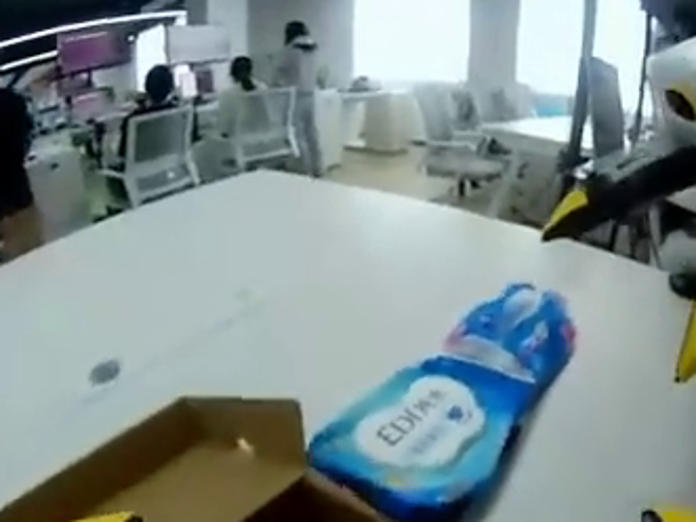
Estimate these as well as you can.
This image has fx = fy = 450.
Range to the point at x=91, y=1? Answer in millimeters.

4720

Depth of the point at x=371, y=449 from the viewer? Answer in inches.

11.2

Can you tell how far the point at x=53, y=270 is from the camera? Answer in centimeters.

70.1

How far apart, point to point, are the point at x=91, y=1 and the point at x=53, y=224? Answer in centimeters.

452.5

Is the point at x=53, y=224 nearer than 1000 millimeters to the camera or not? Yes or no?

no

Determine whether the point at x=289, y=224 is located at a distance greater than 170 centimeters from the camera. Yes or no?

no

